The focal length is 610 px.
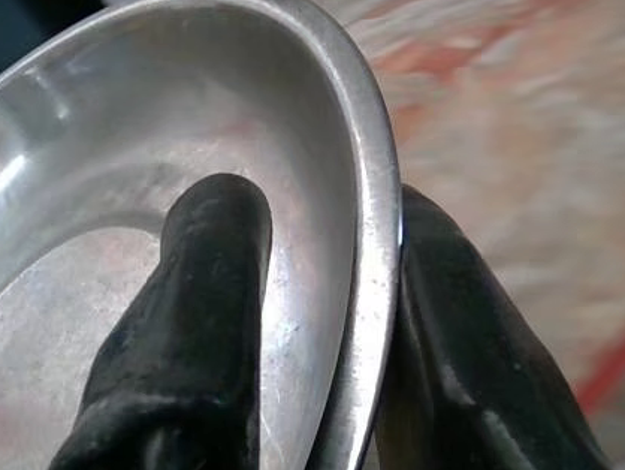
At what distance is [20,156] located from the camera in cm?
18.5

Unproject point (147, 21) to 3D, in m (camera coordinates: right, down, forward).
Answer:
(-0.042, -0.054, 0.154)

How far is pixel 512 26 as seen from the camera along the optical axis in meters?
0.39

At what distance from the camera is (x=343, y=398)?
63 millimetres

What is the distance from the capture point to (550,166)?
0.883ft

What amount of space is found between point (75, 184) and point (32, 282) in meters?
0.03

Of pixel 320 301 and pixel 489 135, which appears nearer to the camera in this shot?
pixel 320 301

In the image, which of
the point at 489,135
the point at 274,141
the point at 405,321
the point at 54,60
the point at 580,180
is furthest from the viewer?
the point at 489,135

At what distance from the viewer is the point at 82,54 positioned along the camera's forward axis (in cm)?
16.9

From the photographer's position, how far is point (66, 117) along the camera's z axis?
0.18 meters

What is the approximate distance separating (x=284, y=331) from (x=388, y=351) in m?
0.05

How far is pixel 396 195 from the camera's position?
76mm

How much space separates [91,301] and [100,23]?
7.5cm

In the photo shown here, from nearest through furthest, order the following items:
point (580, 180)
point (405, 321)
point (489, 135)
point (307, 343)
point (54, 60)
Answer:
point (405, 321) → point (307, 343) → point (54, 60) → point (580, 180) → point (489, 135)

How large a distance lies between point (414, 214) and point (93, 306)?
100 mm

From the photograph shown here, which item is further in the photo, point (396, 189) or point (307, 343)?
point (307, 343)

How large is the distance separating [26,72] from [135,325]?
0.479 ft

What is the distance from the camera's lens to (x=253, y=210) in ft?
0.28

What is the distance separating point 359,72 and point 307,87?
0.71 inches

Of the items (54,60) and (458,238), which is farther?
(54,60)

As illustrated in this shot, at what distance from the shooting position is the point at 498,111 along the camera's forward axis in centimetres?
32.1

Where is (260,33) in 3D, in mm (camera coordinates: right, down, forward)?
(-11, -41, 125)

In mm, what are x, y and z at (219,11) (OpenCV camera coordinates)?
(-21, -50, 136)
